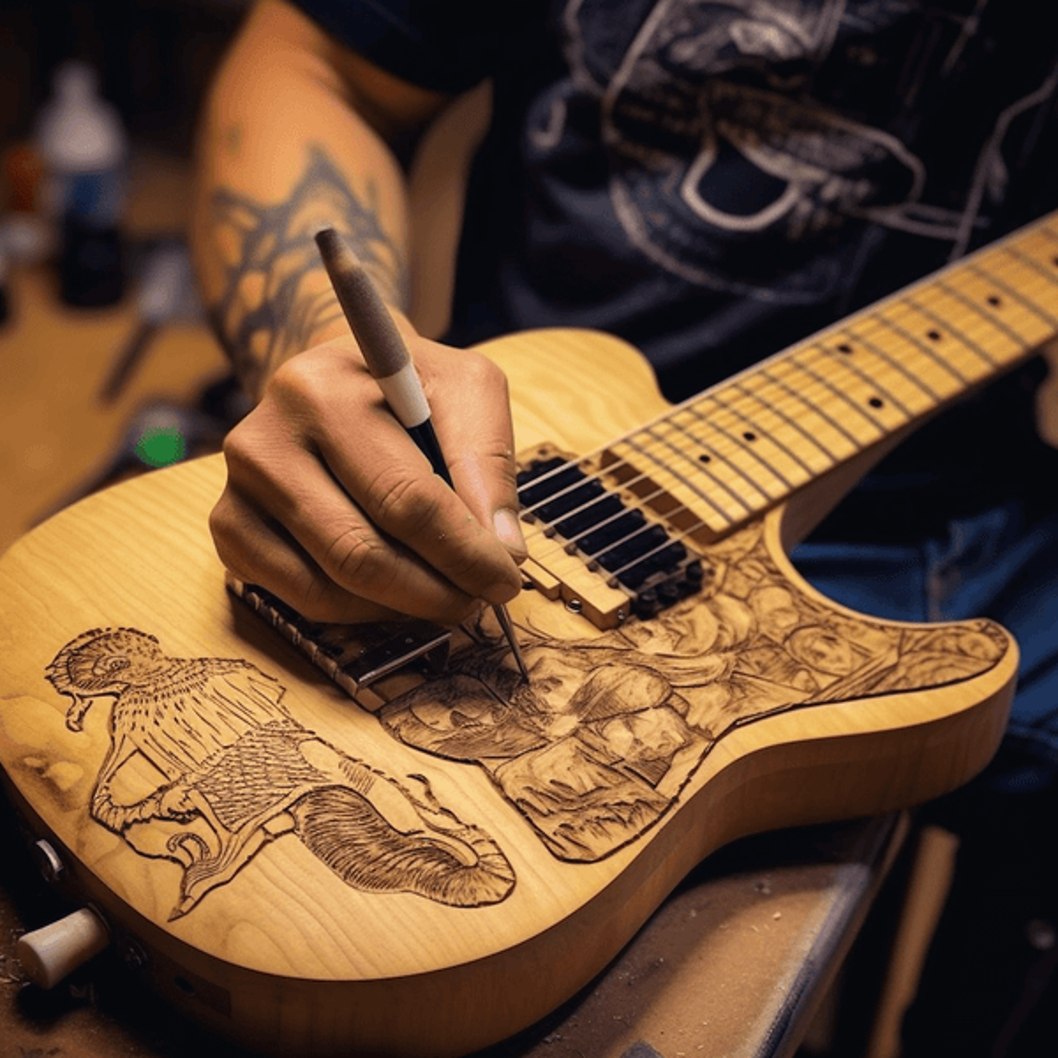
1. What's the depth of the plastic bottle in this frame?
A) 91.9cm B) 131.5cm
B) 131.5cm
2. What's the depth of pixel (360, 408) in this frame?
A) 122.0cm B) 60.0cm
B) 60.0cm
3. What's the depth of the guitar bridge @ (351, 640) in this frame?
A) 166.4cm B) 100.8cm C) 61.1cm
C) 61.1cm
